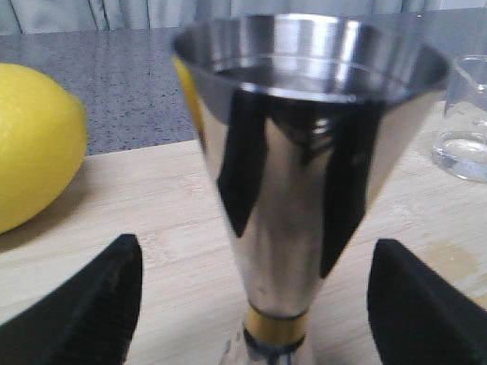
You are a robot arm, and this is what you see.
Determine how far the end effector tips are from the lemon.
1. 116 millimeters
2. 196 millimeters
1.
